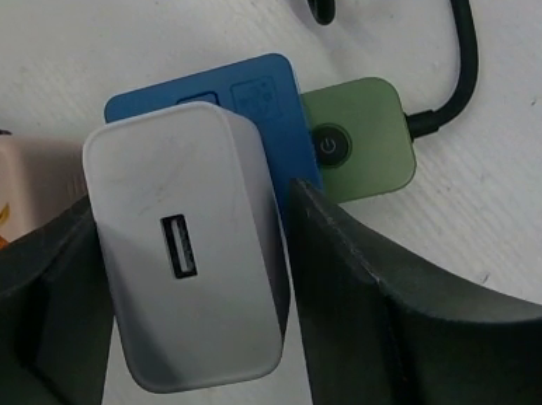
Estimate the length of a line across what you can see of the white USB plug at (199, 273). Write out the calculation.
Actual span ≈ 5.5 cm
Edge pixels: (163, 110), (223, 382)
Span in the image = √((223 - 163)² + (382 - 110)²) = 279 px
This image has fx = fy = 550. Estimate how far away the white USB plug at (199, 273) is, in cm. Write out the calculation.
Distance = focal length · actual span / span in the image = 550 · 5.5 / 279 = 10.8 cm
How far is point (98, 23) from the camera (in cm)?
26.9
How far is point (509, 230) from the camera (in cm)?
22.5
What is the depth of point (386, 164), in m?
0.210
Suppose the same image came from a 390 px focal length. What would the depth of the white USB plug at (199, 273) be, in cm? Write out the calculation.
Distance = focal length · actual span / span in the image = 390 · 5.5 / 279 = 7.7 cm
